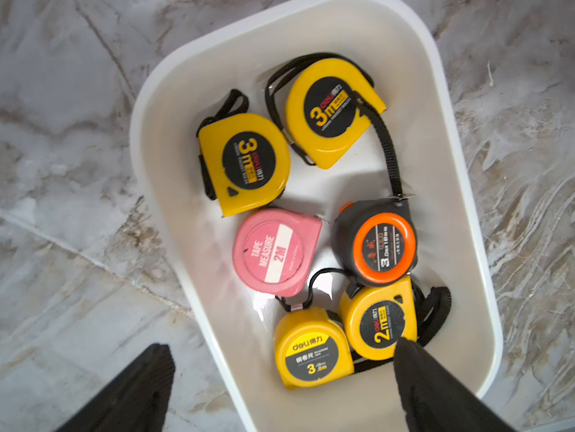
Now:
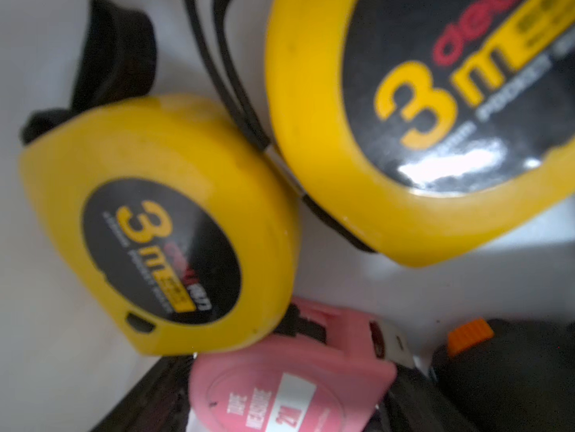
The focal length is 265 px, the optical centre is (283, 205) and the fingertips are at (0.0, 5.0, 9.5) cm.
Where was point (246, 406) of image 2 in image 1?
[261, 249]
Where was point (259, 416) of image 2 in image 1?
[266, 255]
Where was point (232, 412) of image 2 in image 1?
[254, 255]
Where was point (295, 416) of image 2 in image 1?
[282, 253]
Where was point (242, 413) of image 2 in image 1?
[258, 255]
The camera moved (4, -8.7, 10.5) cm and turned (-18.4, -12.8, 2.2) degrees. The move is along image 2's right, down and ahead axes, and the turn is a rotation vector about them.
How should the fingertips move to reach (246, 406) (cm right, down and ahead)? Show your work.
Same point in image 1: (261, 249)
Lens distortion: small
Corrected for the turn = (261, 249) rotated by (18.4, 12.8, -2.2) degrees = (321, 162)
Disparity in y = 162 − 406 = -244 px
Pixels from centre = 162 − 205 = -43 px
Depth = (focal length × move down − pixels from centre × move ahead) / disparity = (265 × (-8.7) − (-43) × 10.5) / (-244) = (-2305.5 − (-451.5)) / (-244) = -1854 / (-244) = 7.6 cm
Right of the camera ≈ -1.1 cm
Down from the camera ≈ 5.4 cm
Offset = (right, down, depth) − fingertips = (-1.1, 5.4, 7.6) − (0.0, 5.0, 9.5) = (-1.1, 0.4, -1.9) cm
Between the fingers? yes
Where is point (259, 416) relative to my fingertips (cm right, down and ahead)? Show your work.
Same point in image 1: (266, 255)
Lens distortion: small
Corrected for the turn = (266, 255) rotated by (18.4, 12.8, -2.2) degrees = (326, 168)
Disparity in y = 168 − 416 = -248 px
Pixels from centre = 168 − 205 = -37 px
Depth = (focal length × move down − pixels from centre × move ahead) / disparity = (265 × (-8.7) − (-37) × 10.5) / (-248) = (-2305.5 − (-388.5)) / (-248) = -1917 / (-248) = 7.7 cm
Right of the camera ≈ -0.7 cm
Down from the camera ≈ 5.7 cm
Offset = (right, down, depth) − fingertips = (-0.7, 5.7, 7.7) − (0.0, 5.0, 9.5) = (-0.7, 0.7, -1.8) cm
Between the fingers? yes
